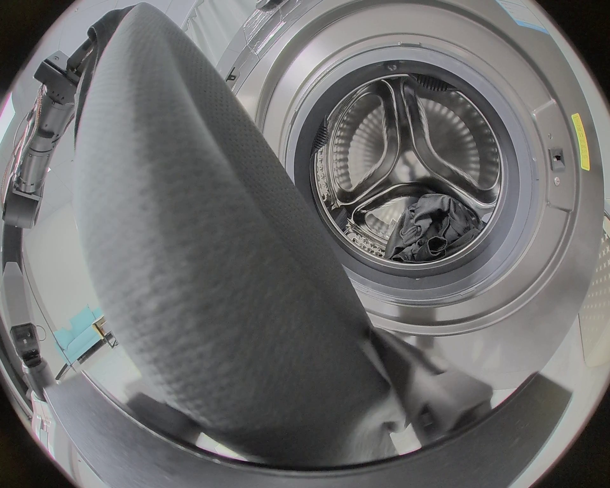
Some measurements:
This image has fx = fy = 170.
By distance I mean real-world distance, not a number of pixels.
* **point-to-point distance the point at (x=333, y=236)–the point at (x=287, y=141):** 0.187 metres
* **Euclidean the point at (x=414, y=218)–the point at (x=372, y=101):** 0.327 metres
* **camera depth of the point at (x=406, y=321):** 0.234 metres
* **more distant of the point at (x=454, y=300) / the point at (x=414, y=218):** The point at (x=414, y=218)
